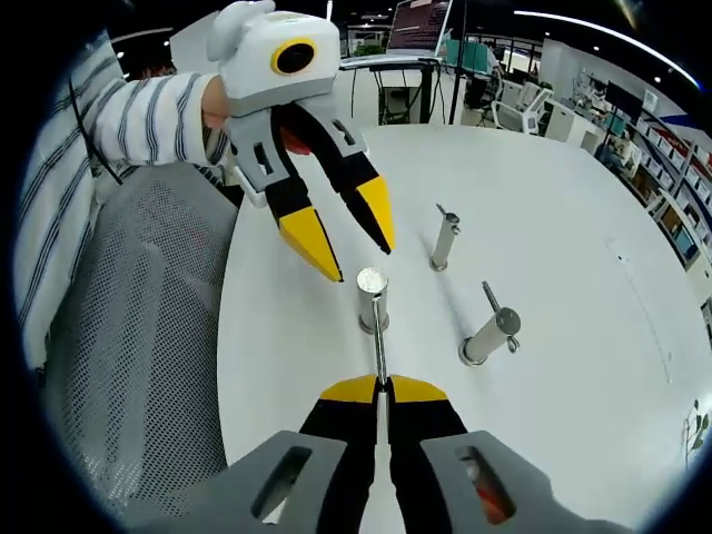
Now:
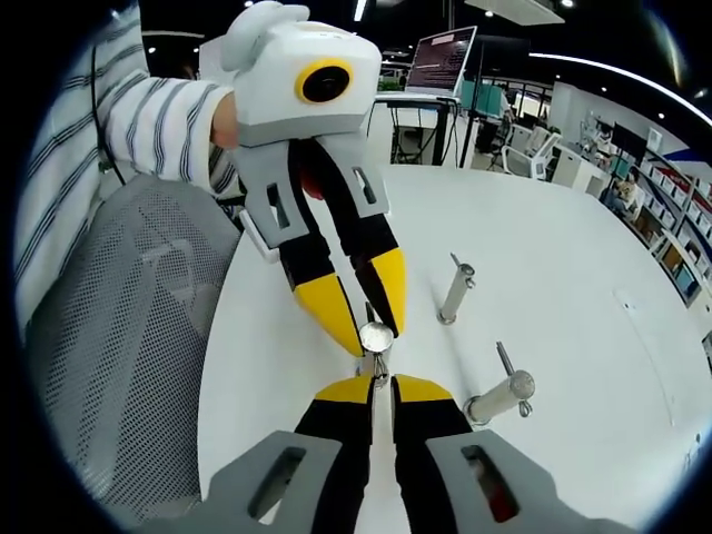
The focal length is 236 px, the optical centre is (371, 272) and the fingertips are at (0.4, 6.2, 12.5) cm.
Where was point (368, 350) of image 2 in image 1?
[365, 292]
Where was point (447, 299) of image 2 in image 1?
[437, 247]
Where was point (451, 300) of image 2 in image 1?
[440, 248]
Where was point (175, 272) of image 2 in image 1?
[181, 257]
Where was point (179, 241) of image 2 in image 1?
[182, 227]
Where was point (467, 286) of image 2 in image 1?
[454, 233]
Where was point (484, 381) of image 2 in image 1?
[476, 321]
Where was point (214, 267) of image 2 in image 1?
[217, 247]
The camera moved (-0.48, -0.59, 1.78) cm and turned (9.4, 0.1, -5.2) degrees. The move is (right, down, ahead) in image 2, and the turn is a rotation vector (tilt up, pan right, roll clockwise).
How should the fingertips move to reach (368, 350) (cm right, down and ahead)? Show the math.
Match in image 1: (365, 292)
Lens distortion: too large to triangulate
Depth ≈ 12.4 cm
Right of the camera ≈ -0.2 cm
Down from the camera ≈ 4.3 cm
From the fingertips = (right, down, depth) − fingertips = (-0.2, 4.3, 12.4) − (0.4, 6.2, 12.5) = (-0.6, -1.9, -0.1) cm
Between the fingers? no
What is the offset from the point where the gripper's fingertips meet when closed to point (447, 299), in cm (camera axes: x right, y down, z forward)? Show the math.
Match in image 1: (437, 247)
Lens distortion: too large to triangulate
Depth ≈ 19.7 cm
Right of the camera ≈ 6.7 cm
Down from the camera ≈ 2.4 cm
From the fingertips = (right, down, depth) − fingertips = (6.7, 2.4, 19.7) − (0.4, 6.2, 12.5) = (6.3, -3.8, 7.2) cm
Between the fingers? no
